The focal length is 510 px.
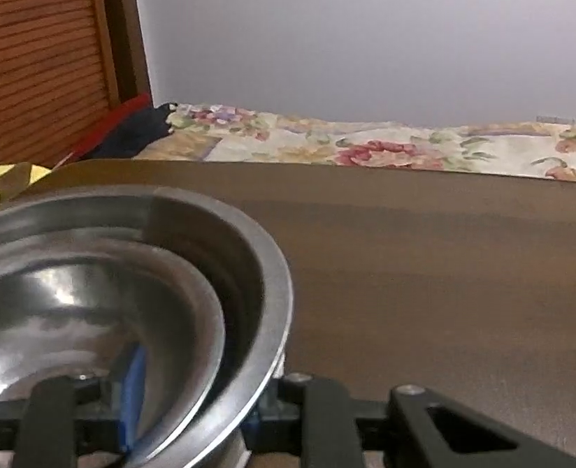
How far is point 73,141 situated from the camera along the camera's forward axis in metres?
1.164

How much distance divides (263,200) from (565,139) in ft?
3.729

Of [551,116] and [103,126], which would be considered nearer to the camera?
[103,126]

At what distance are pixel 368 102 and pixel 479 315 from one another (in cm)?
196.6

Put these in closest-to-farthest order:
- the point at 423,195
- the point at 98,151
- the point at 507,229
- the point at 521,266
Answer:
the point at 521,266, the point at 507,229, the point at 423,195, the point at 98,151

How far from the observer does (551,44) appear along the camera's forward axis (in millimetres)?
1764

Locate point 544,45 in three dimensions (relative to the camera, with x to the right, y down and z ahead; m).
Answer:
(1.046, -0.729, 1.776)

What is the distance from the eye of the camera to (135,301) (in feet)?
0.585

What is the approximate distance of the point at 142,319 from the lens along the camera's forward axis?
175 mm

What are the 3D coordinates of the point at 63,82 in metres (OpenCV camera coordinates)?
(-0.521, -0.365, 1.103)

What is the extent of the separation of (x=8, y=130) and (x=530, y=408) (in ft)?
3.495

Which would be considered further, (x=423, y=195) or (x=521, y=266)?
(x=423, y=195)

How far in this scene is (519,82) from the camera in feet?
6.165

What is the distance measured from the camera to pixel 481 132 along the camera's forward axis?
1.326m

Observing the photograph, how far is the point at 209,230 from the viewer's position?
181 mm

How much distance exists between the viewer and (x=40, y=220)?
196 millimetres

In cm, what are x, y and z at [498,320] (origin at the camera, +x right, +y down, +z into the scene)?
(10.7, 4.2, 24.3)

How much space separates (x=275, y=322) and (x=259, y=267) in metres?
0.027

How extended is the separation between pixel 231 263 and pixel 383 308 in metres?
0.115

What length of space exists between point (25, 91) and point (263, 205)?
0.870 meters

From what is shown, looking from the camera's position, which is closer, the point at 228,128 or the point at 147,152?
the point at 147,152

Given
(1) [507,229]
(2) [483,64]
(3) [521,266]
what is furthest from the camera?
(2) [483,64]

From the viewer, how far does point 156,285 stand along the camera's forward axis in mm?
174
